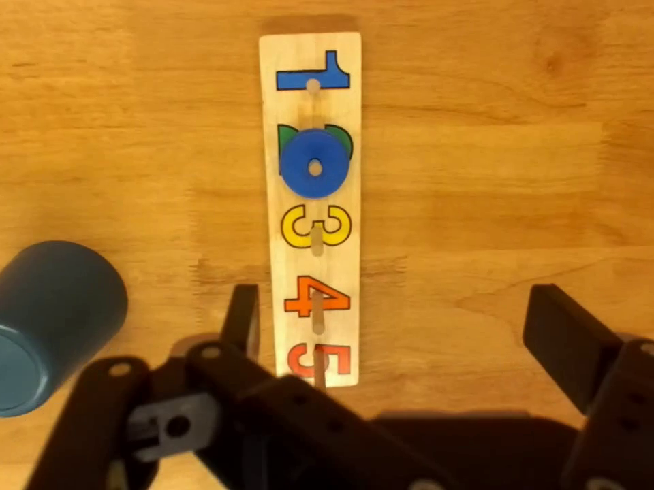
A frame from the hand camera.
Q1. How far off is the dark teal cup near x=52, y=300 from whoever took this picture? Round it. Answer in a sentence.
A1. The camera sees the dark teal cup near x=52, y=300 at a depth of 26 cm.

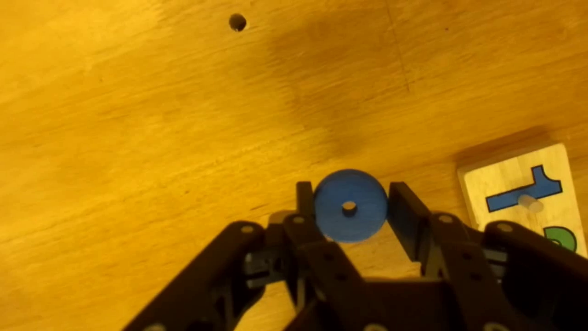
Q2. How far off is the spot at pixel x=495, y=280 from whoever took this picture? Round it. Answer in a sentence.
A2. The camera sees the spot at pixel x=495, y=280 at a depth of 9 cm.

